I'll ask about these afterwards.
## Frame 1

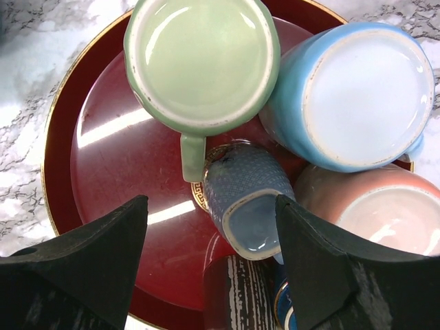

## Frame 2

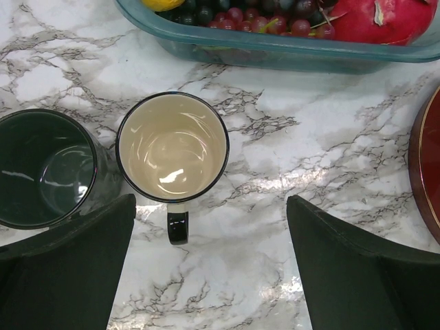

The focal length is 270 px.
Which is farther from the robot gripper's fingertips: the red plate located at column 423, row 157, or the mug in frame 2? the red plate
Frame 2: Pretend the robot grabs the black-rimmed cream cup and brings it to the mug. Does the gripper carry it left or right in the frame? left
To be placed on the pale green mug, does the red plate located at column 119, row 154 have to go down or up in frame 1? up
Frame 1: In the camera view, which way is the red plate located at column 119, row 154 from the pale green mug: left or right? left
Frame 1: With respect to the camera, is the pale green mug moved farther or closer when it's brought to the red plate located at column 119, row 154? farther
